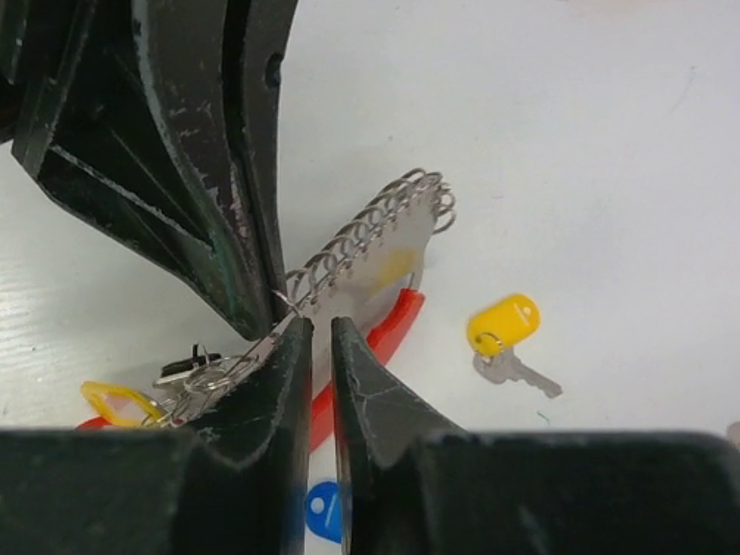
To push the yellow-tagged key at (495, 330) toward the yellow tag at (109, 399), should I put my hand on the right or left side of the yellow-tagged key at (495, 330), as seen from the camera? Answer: right
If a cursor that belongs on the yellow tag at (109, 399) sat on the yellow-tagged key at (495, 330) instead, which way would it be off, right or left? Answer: right
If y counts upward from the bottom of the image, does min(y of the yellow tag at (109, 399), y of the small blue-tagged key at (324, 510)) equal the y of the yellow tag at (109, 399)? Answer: no
